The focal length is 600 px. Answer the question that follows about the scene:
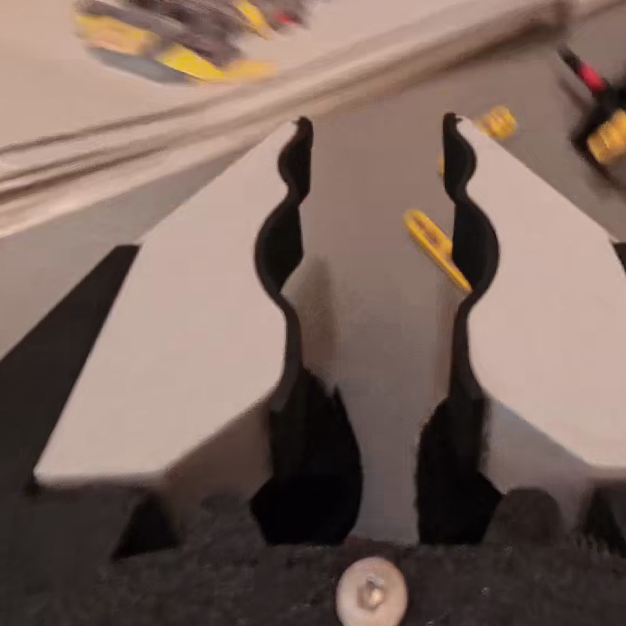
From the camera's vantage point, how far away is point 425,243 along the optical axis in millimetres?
189

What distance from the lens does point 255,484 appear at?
81 millimetres

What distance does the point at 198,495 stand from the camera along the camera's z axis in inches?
2.84

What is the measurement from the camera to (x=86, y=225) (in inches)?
7.00

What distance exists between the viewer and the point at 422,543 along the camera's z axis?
17.2 cm
